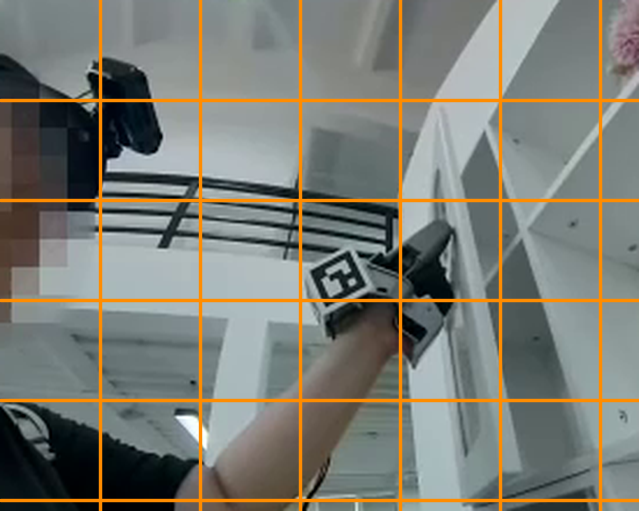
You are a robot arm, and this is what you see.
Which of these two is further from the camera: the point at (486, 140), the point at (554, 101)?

The point at (486, 140).

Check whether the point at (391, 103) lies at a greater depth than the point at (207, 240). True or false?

True.

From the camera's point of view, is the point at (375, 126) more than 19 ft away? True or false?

False.

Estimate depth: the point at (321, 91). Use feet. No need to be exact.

About 13 ft.

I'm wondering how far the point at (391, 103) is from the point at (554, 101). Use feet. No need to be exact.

About 12 ft.

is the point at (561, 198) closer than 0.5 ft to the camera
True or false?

False.

